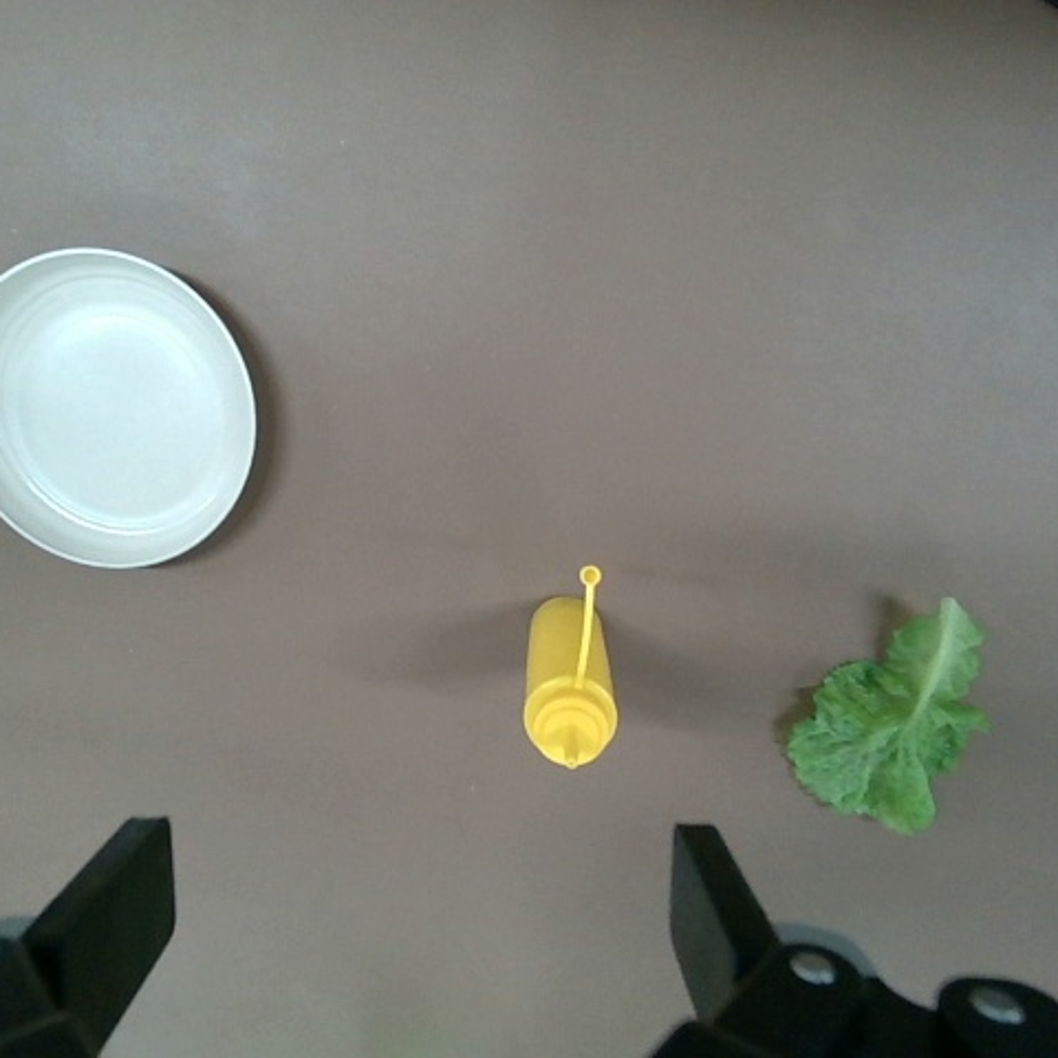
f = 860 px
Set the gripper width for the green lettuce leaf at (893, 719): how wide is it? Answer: Around 10.2cm across.
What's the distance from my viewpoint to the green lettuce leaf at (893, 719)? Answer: It's about 54.9cm away.
